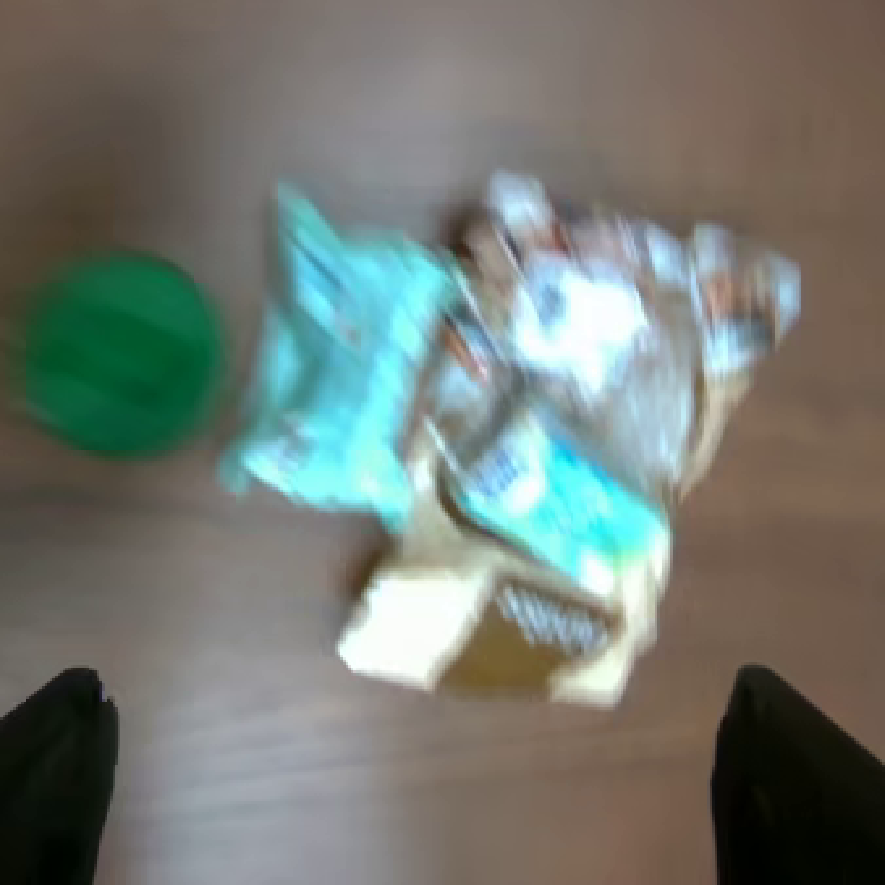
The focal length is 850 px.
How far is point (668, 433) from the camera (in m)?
0.38
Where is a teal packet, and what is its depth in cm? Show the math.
Position in the image: (370, 286)
Endpoints: (306, 504), (371, 234)
Size in pixels = sqrt((371 - 306)**2 + (504 - 234)**2) = 278 px
Real size ~ 11.3 cm
Distance from the camera = focal length * real size / size in pixels = 850 * 11.3 / 278 = 34.6 cm
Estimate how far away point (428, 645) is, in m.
0.36
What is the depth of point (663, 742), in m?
0.44
